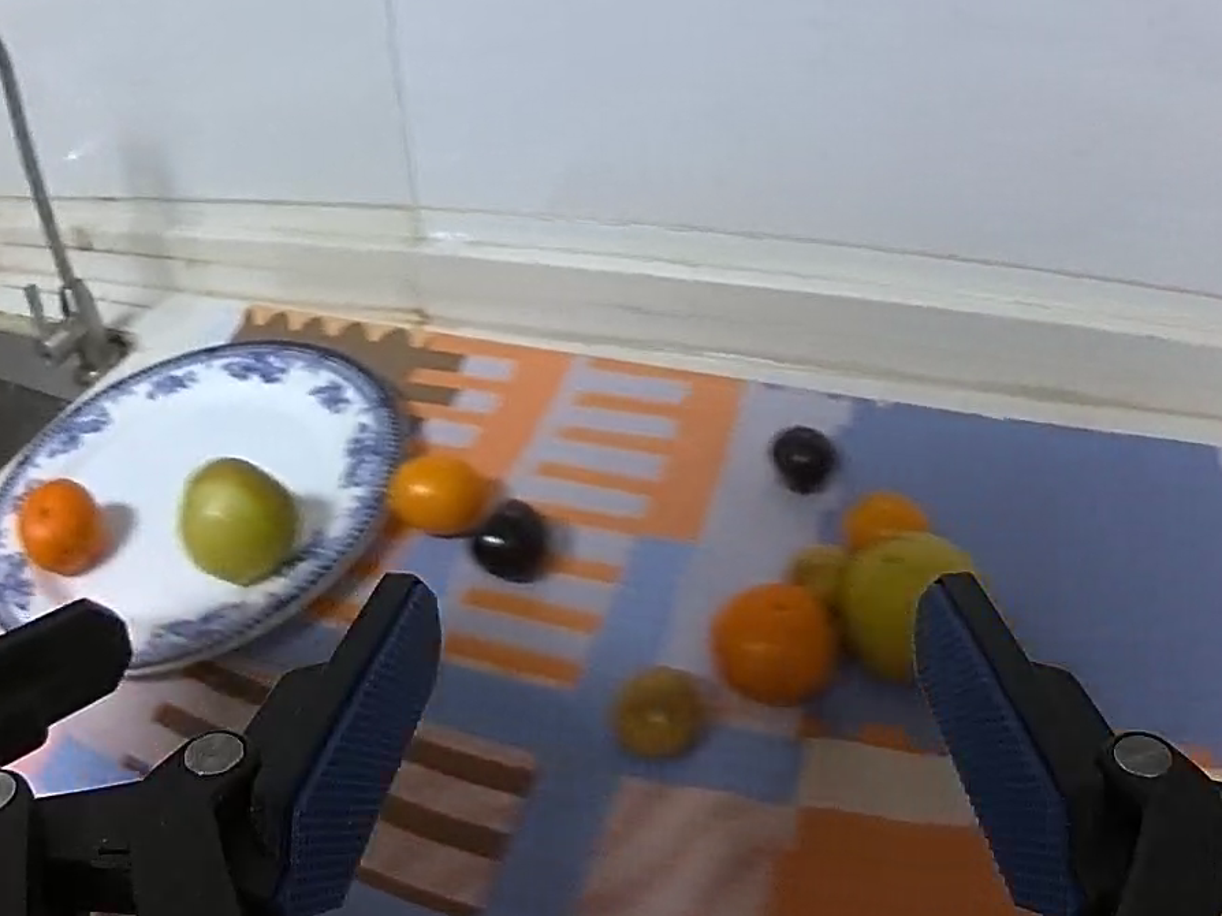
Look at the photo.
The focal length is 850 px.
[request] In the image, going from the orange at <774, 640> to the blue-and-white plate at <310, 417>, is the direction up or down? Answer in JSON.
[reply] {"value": "up"}
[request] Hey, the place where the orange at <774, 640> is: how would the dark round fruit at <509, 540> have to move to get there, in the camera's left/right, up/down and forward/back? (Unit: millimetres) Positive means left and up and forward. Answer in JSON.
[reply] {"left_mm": -90, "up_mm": -20, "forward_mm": -49}
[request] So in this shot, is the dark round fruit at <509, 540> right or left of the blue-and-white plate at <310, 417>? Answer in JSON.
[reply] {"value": "right"}
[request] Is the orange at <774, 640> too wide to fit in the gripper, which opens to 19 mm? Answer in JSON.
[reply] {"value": true}
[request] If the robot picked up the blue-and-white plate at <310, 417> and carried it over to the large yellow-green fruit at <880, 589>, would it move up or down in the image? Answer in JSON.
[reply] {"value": "down"}
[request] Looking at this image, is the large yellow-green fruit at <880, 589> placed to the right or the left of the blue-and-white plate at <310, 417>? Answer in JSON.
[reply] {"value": "right"}
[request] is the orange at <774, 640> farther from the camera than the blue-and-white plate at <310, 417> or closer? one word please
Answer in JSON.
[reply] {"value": "closer"}
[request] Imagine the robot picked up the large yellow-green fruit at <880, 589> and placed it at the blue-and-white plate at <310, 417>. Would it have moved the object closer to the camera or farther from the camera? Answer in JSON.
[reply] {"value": "farther"}
